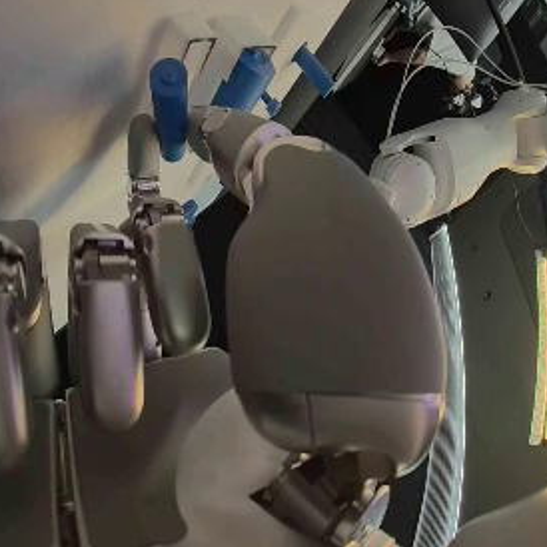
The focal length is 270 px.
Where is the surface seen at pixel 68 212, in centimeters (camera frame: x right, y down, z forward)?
(-11.1, -2.3, 11.7)

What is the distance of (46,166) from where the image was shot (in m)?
0.079

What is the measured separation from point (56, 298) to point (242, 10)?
0.224 meters

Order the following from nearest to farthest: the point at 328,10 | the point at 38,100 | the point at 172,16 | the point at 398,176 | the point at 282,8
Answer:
the point at 38,100, the point at 172,16, the point at 282,8, the point at 328,10, the point at 398,176

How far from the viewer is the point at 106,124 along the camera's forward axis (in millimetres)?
94

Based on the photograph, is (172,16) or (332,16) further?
(332,16)

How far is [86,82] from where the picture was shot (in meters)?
0.068

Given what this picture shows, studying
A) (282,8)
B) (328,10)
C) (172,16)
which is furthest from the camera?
(328,10)

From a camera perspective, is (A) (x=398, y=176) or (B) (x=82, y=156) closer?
(B) (x=82, y=156)

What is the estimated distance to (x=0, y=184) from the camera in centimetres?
6.2

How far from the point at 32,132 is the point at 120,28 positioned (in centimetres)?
4.4

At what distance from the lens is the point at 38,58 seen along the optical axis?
0.147 ft

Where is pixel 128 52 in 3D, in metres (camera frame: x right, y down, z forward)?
(-0.052, -0.065, 0.074)

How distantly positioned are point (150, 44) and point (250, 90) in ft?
0.189

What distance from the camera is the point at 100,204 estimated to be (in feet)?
0.466

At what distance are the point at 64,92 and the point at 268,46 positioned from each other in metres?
0.107

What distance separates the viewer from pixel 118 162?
0.126 meters

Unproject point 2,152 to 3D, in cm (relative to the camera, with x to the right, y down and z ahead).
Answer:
(-8.9, -2.8, 5.4)

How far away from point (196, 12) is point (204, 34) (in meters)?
0.012

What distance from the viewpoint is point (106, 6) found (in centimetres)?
5.2

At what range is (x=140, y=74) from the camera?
8.9cm

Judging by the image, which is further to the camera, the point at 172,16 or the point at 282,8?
the point at 282,8

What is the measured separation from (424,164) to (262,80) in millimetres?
309
